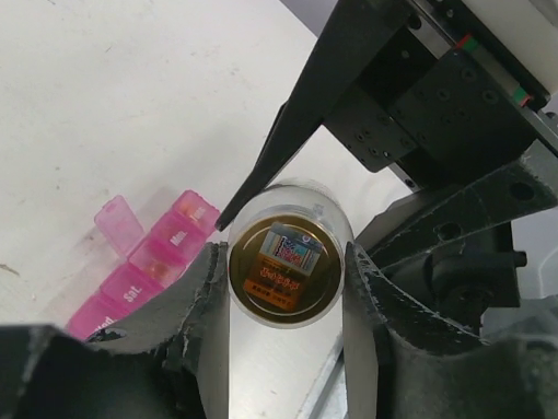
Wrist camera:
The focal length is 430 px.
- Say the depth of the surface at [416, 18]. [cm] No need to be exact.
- 14 cm
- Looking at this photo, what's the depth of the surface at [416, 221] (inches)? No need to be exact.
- 7 in
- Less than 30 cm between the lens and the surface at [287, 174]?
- No
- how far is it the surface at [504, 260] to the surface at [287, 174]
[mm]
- 224 mm
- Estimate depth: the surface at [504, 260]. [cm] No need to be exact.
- 32 cm
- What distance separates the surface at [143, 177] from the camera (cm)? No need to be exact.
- 37 cm
